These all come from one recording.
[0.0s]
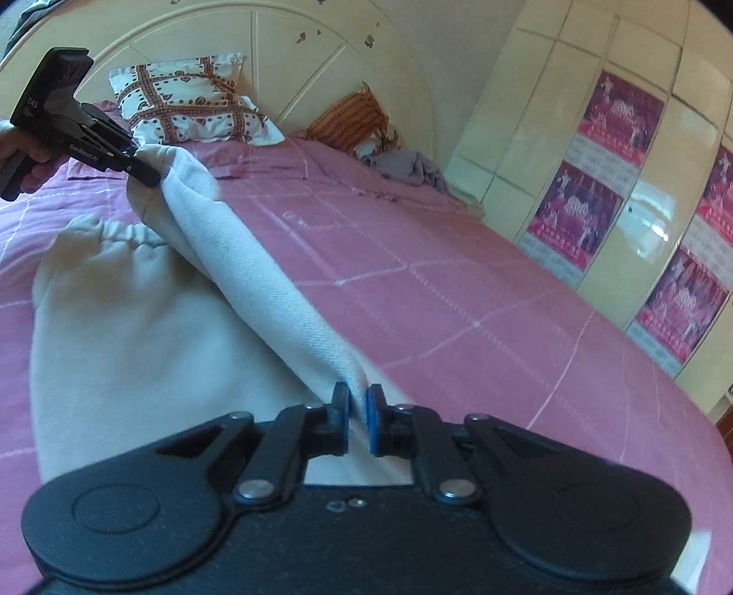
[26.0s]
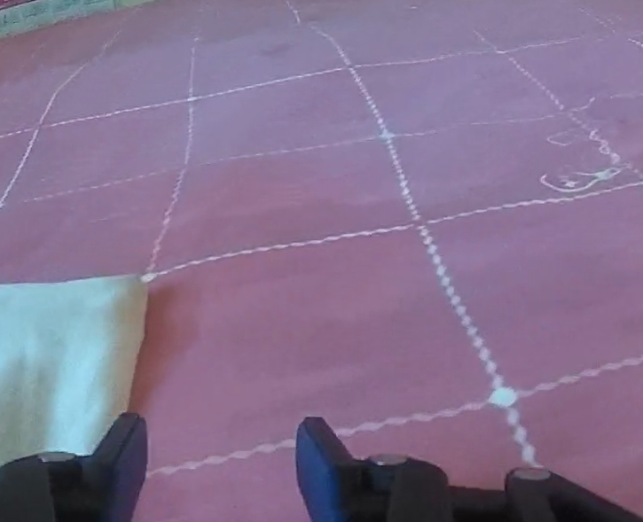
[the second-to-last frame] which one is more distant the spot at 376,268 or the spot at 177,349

I think the spot at 376,268.

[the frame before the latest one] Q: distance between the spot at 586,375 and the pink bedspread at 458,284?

It comes to 0.302 m.

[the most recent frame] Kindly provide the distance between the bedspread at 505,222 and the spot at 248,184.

Looks like 0.183 m.

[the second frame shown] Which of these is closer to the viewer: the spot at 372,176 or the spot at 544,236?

Pretty sure it's the spot at 544,236.

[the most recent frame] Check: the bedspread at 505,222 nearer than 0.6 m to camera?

yes

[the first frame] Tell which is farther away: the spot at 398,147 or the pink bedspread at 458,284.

Looks like the spot at 398,147.

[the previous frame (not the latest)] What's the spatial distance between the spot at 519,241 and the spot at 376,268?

The distance is about 1.539 m.

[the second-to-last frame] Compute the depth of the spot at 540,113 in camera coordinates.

1.474 m.

